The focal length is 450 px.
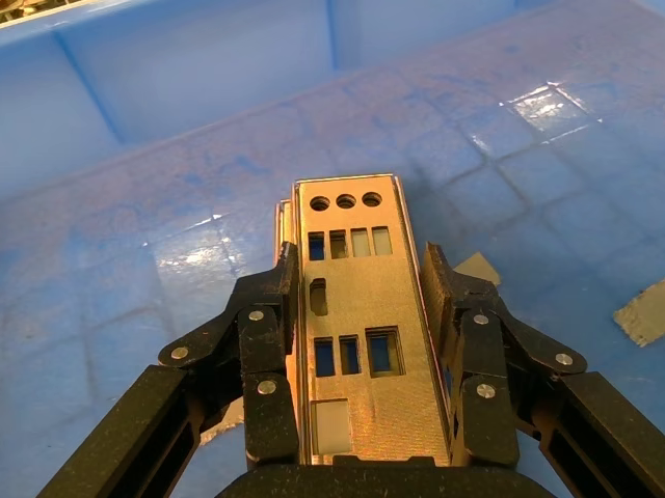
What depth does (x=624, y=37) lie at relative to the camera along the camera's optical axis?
258mm

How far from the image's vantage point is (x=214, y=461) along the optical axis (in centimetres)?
14.7

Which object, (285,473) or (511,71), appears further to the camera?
(511,71)

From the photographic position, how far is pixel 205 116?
24.0cm

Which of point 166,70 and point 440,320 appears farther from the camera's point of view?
point 166,70

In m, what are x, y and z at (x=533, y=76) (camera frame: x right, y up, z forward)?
(0.110, 0.094, 0.245)

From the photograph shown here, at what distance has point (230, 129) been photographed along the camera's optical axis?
23.9 cm

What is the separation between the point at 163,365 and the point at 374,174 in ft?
0.457

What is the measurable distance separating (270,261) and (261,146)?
0.232 feet

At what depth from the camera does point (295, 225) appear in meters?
0.180

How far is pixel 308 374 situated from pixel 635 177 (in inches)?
6.64

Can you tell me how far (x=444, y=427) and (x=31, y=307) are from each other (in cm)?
17.0

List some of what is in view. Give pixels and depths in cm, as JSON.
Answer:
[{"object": "tray floor", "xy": [574, 156], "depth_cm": 20.9}]

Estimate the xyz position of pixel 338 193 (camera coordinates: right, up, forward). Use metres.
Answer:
(0.002, 0.023, 0.187)

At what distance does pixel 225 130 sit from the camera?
9.40 inches

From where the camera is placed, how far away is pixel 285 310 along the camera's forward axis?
0.427 feet

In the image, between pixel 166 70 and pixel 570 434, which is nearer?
pixel 570 434

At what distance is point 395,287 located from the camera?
6.29 inches
